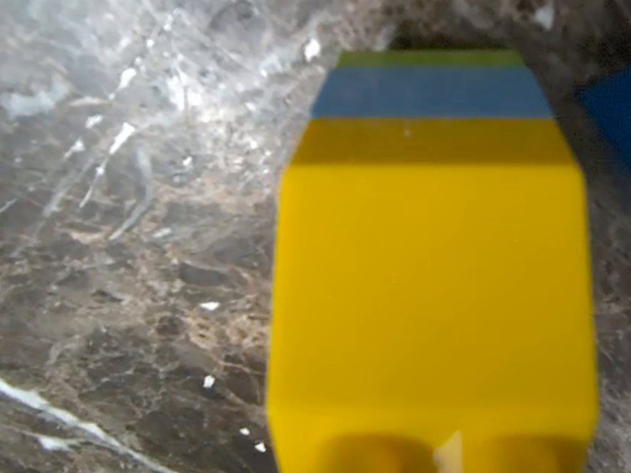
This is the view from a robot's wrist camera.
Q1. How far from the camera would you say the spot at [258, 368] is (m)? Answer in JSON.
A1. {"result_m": 0.152}

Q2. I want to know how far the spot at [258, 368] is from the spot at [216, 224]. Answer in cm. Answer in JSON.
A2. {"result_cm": 4.5}

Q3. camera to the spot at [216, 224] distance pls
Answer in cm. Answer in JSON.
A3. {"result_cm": 12.8}

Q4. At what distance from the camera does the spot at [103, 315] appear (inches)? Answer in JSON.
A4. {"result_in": 5.9}

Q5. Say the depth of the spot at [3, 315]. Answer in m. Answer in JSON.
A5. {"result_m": 0.155}

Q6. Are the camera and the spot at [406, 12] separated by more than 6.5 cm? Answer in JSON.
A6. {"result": true}

